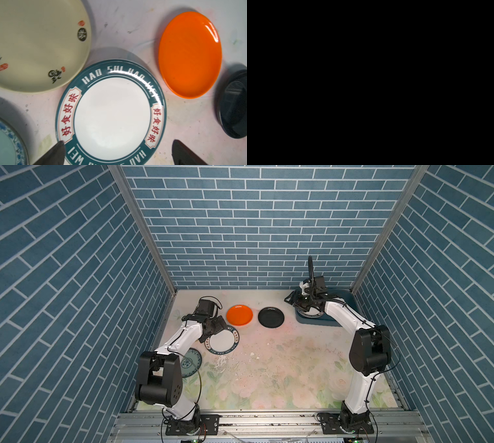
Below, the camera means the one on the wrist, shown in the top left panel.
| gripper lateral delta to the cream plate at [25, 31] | Left: 0.129 m |
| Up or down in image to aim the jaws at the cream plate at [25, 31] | Up |
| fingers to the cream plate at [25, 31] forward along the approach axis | 0.101 m |
